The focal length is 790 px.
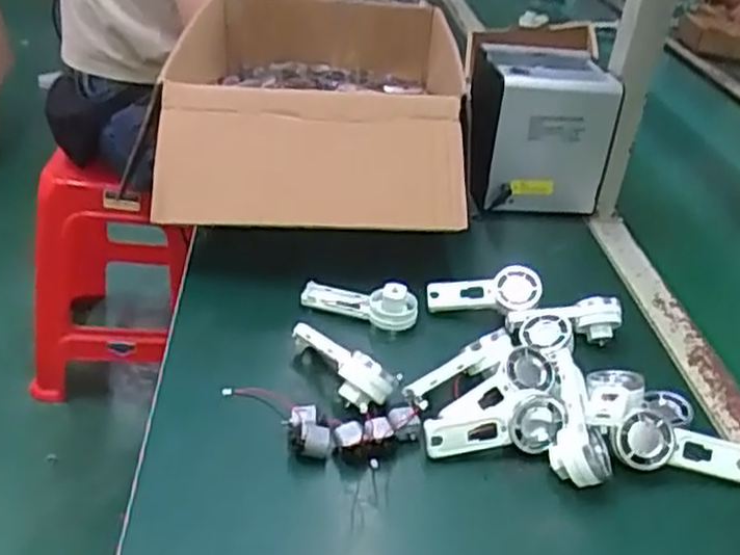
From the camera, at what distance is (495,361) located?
0.568 m

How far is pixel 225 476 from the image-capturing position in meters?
0.491

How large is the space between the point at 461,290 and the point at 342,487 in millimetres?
220

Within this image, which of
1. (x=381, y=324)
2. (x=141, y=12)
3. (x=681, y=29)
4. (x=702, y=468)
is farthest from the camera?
(x=681, y=29)

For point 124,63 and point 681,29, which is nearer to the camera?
point 124,63

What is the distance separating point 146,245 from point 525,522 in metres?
1.369

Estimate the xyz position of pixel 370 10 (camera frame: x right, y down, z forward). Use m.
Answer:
(0.001, -0.318, 0.942)

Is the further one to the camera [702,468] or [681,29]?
[681,29]

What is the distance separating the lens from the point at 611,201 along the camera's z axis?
33.40 inches

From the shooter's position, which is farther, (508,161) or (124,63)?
(124,63)

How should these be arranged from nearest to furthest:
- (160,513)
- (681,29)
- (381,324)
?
(160,513)
(381,324)
(681,29)

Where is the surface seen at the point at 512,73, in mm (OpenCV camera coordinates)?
(144, -206, 785)

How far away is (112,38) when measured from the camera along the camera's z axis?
1.195 m

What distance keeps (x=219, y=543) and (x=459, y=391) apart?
0.193 meters

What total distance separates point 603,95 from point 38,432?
1.241 meters

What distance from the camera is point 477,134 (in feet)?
2.540

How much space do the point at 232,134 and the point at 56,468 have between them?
0.962 meters

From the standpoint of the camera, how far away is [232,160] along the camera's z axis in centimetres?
79.2

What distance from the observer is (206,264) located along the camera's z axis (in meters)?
0.677

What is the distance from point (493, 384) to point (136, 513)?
0.801ft

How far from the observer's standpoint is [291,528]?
0.464 metres

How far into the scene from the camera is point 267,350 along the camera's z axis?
0.618 m

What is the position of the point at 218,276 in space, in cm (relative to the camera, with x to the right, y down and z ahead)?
(-12.8, 0.0, 67.6)
